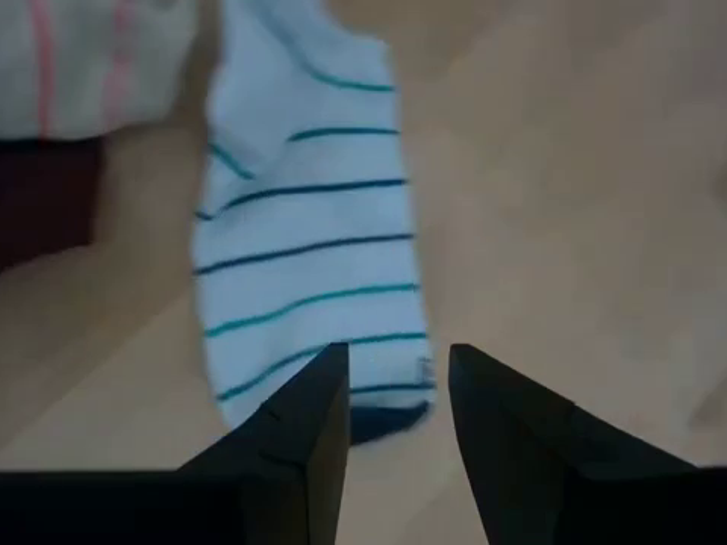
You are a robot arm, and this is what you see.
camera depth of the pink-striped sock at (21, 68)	127 mm.
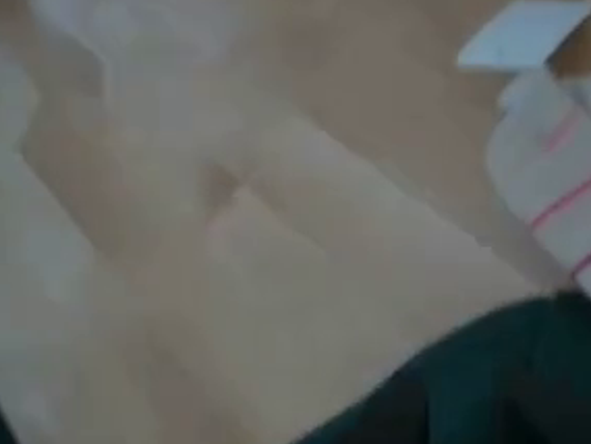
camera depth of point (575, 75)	245 mm.
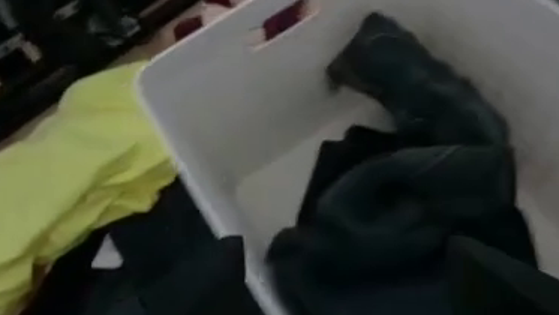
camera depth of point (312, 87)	534 mm.
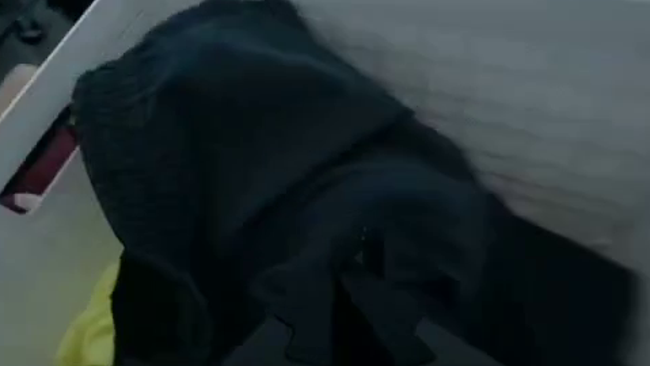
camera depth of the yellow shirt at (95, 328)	275 mm.
